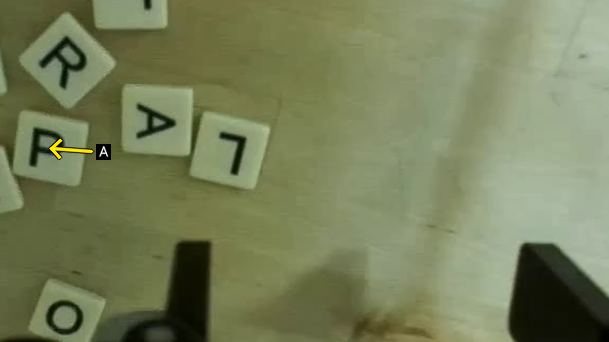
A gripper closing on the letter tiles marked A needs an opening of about 0.019 m.
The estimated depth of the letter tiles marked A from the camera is 0.214 m.
